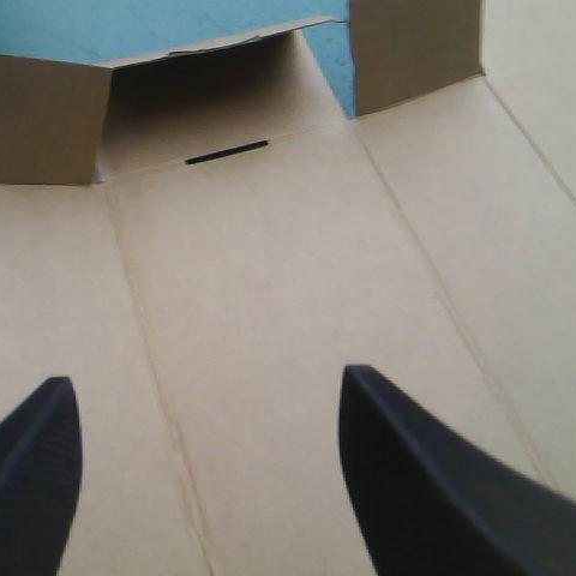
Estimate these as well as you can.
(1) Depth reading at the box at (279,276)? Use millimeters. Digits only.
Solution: 363
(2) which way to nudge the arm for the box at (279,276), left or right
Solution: right
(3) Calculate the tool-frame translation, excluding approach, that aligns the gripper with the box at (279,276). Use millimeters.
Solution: right: 48 / down: 67
